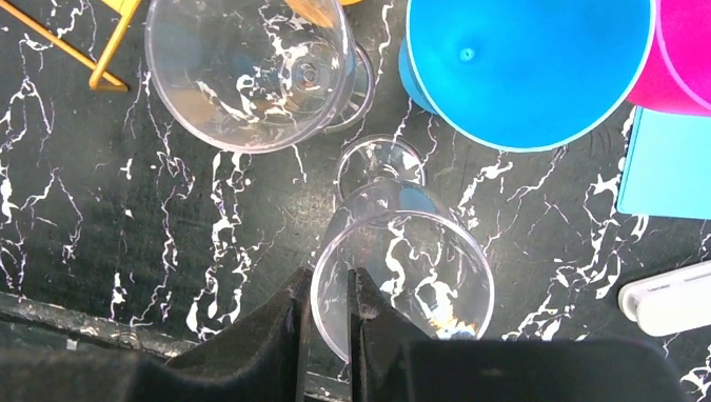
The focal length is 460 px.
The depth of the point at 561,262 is 34.6 centimeters.
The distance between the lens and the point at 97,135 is 33.8 centimeters.
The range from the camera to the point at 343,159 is 33.5 centimeters.
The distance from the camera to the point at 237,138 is 12.8 centimeters.
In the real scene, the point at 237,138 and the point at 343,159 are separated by 20.9 centimeters, point to point.
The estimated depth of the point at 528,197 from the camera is 33.6 centimeters.
